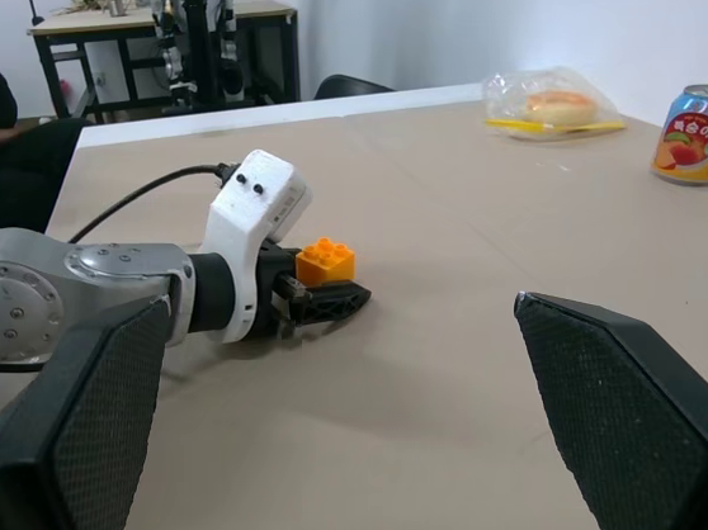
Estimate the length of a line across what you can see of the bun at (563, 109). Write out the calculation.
Physical size ≈ 9.8 cm
Edge pixels: (525, 109), (596, 109)
Size in pixels = 596 - 525 = 71 px
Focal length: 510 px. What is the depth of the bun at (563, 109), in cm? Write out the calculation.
Depth = focal length · physical size / size in pixels = 510 · 9.8 / 71 = 70.4 cm
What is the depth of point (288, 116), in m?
0.81
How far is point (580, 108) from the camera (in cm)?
66.3
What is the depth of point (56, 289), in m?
0.23
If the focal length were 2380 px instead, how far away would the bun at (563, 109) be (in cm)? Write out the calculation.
Depth = focal length · physical size / size in pixels = 2380 · 9.8 / 71 = 328.5 cm
